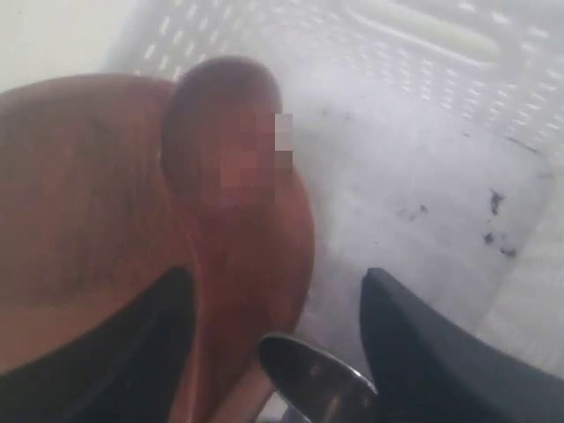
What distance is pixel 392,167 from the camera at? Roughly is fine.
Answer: 182 mm, roughly.
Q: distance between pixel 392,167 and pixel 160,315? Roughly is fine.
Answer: It comes to 122 mm.
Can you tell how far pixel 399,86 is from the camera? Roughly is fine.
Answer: Around 179 mm.
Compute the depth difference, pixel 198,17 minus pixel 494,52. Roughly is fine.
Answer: 33 mm.
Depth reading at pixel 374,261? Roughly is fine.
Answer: Around 180 mm.
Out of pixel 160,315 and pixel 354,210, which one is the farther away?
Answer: Farther: pixel 354,210
